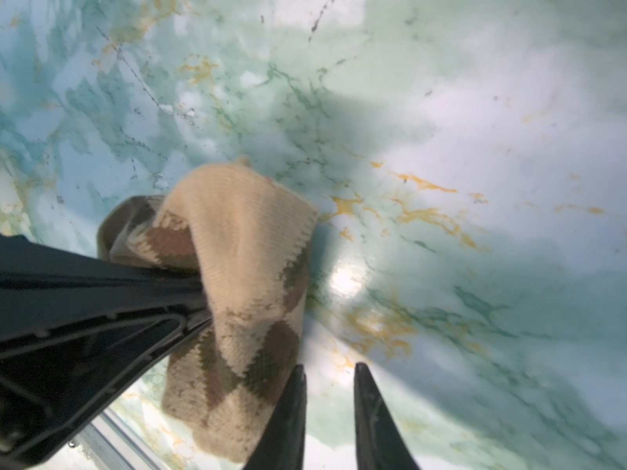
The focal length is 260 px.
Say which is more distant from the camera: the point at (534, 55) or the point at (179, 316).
the point at (179, 316)
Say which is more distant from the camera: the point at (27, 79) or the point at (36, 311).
the point at (27, 79)
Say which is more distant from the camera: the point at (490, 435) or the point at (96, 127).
the point at (96, 127)
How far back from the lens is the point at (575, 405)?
Approximately 7.7 cm.
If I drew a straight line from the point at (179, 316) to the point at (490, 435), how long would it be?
roughly 11.8 cm
